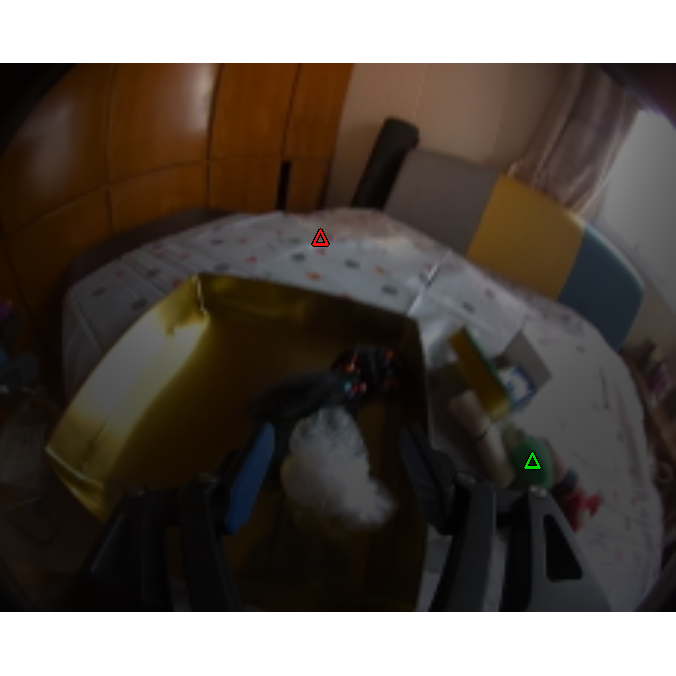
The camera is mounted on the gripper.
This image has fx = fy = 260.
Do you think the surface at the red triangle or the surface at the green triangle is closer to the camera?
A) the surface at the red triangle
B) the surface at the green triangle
B
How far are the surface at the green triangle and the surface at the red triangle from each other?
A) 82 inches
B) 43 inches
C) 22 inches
C
